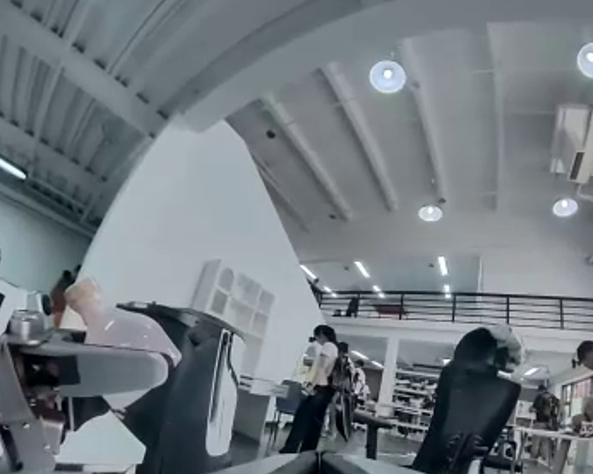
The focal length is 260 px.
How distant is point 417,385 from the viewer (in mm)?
4690

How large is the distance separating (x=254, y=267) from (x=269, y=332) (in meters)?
0.891

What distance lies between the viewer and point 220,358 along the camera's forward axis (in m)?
1.329

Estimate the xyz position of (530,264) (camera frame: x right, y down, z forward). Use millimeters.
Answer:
(5378, 238, 4724)

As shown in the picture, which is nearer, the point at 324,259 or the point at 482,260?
the point at 482,260

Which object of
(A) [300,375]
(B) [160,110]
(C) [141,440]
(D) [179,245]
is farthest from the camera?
(A) [300,375]

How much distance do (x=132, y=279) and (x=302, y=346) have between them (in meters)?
3.022

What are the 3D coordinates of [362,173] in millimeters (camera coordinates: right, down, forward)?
(1570, -1592, 6429)

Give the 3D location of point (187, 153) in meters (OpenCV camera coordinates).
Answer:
(-0.790, -0.642, 1.931)

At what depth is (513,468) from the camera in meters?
1.059

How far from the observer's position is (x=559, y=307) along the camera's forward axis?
3.847m

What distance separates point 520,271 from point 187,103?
6.761 metres

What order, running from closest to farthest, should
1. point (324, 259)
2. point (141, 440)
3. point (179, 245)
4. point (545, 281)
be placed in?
point (141, 440) < point (179, 245) < point (545, 281) < point (324, 259)

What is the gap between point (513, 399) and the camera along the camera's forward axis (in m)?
0.710

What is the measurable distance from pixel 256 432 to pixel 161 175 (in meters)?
2.724

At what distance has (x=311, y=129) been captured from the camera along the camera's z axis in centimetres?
584.2

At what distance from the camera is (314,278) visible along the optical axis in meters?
7.924

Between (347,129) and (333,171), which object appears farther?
(333,171)

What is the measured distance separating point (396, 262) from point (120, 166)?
6439 millimetres

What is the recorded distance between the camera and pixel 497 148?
455.5cm

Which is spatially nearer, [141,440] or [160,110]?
[141,440]

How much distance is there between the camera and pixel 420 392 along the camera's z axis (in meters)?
4.481

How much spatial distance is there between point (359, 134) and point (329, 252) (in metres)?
3.246
